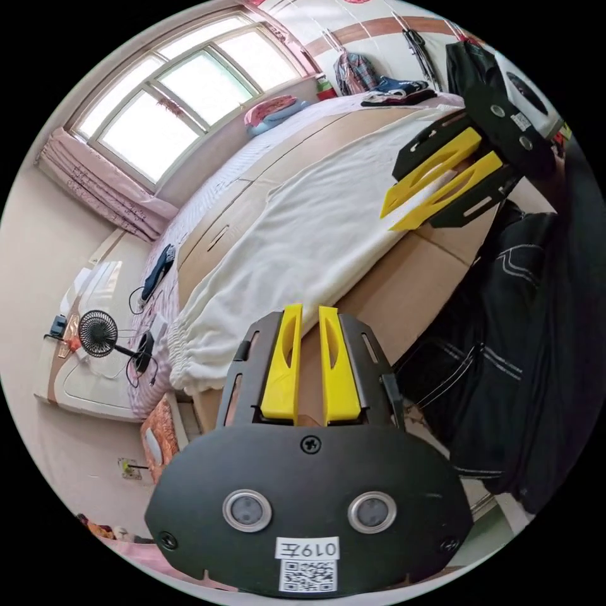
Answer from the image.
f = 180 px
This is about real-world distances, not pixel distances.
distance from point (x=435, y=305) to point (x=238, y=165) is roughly 82.8 inches
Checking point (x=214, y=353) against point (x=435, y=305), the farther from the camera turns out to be point (x=214, y=353).
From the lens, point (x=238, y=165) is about 56.5 inches away.
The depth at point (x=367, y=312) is 10.9 inches.
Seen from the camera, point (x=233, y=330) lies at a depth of 14.5 inches.
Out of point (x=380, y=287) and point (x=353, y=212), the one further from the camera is point (x=353, y=212).
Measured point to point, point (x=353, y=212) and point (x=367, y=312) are 8.7 inches apart.
